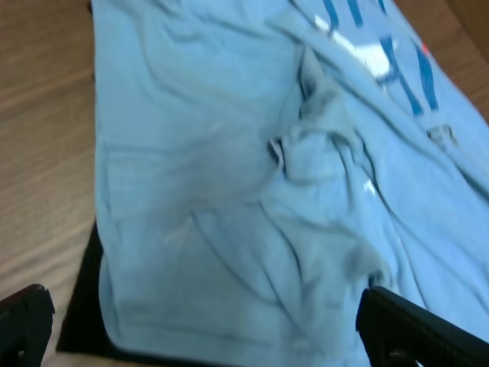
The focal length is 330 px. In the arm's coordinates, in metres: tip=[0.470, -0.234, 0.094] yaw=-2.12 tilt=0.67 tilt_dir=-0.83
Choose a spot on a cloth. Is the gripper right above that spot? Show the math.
Cloth: pixel (308, 178)
Spot straight below the gripper: (169, 278)
Error right in the image ≈ 0.073 m
Error up in the image ≈ 0.055 m
Image right, in the arm's axes = (cos(yaw), sin(yaw)) = (cos(-2.12), sin(-2.12)) = (-0.522, -0.853)
Image up, in the arm's axes = (-sin(yaw), cos(yaw)) = (0.853, -0.522)
Move = error right × image right + error up × image up = 0.073 × (-0.522, -0.853) + 0.055 × (0.853, -0.522) = (0.009, -0.091) m
Target = tip + move = (0.470, -0.234) + (0.009, -0.091) = (0.479, -0.325) m
Length of the move = √(0.009² + (-0.091)²) = 0.091 m
Lined up (within 0.02 m)? 0.091 ≥ 0.02, so no
